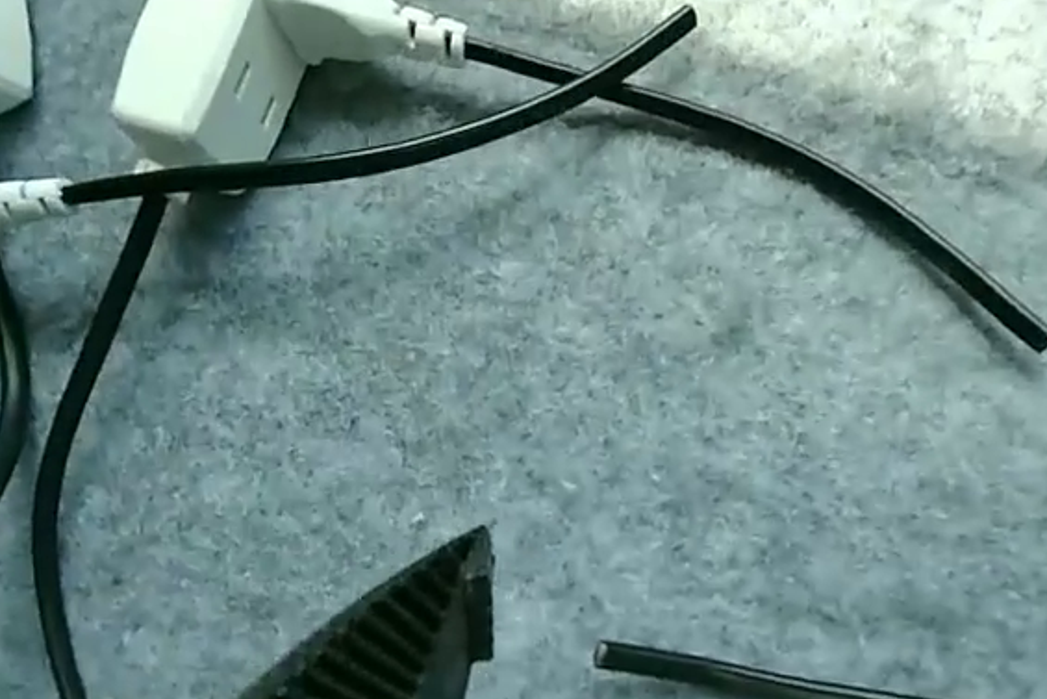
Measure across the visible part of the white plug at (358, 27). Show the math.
Physical size ≈ 3.8 cm
Edge pixels: (278, 26), (465, 29)
Apparent size = sqrt((465 - 278)^2 + (29 - 26)^2) = 187 px
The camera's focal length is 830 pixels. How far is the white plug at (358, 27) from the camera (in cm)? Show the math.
Distance from the camera = focal length * physical size / apparent size = 830 * 3.8 / 187 = 16.9 cm
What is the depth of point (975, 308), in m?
0.158
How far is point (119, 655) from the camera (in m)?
0.170
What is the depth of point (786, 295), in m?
0.163
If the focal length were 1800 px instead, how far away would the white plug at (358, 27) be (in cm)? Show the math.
Distance from the camera = focal length * physical size / apparent size = 1800 * 3.8 / 187 = 36.6 cm
